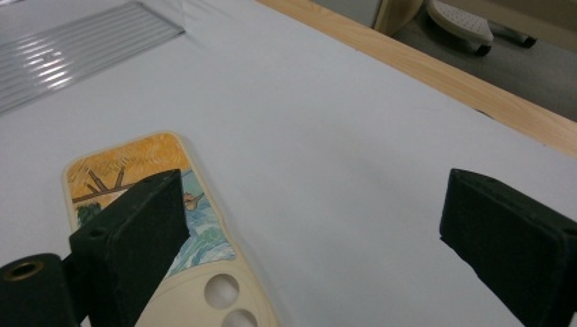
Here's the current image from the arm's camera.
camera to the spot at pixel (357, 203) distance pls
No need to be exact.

That's 21 cm.

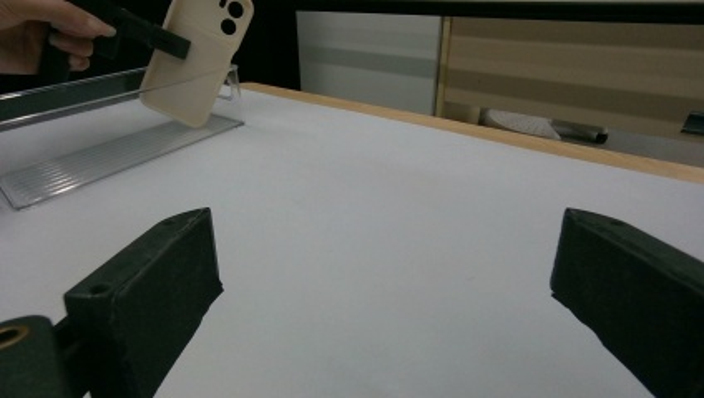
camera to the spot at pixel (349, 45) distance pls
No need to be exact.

That's 161 cm.

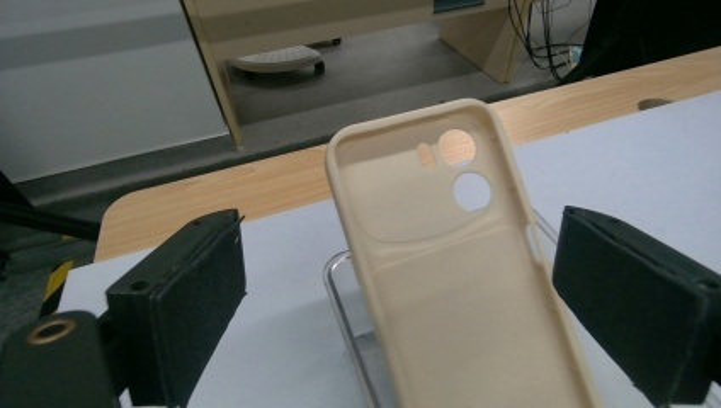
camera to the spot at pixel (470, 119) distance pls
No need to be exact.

That's 17 cm.

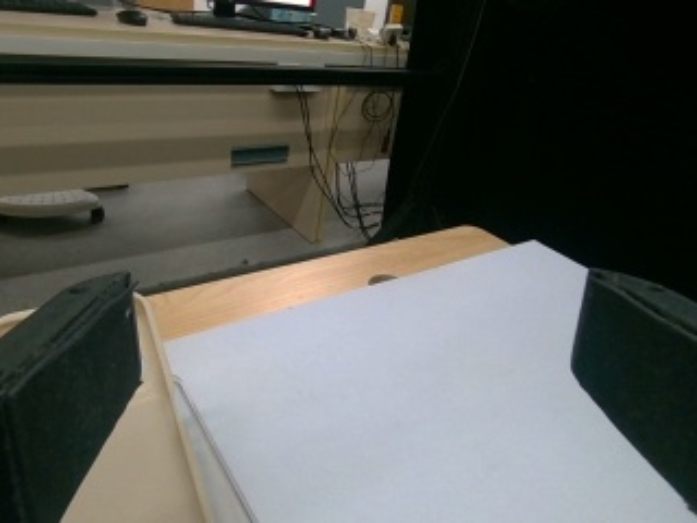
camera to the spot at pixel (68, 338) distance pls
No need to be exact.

That's 7 cm.

